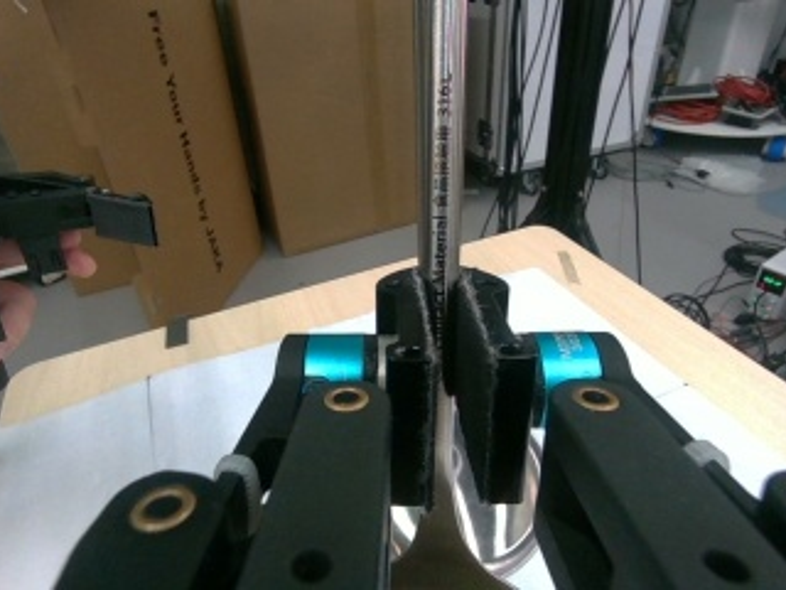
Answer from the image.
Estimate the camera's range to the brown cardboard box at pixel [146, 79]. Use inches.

47.3 inches

